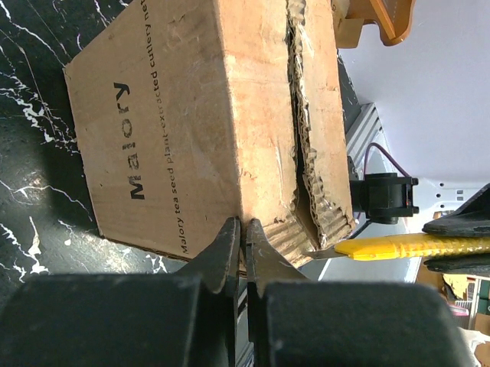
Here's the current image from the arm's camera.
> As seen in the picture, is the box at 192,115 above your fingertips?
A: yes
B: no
A
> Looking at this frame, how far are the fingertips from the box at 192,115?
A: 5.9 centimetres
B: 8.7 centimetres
A
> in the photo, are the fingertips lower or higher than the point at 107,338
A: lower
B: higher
B
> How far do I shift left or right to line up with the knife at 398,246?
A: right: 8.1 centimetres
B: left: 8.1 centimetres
A
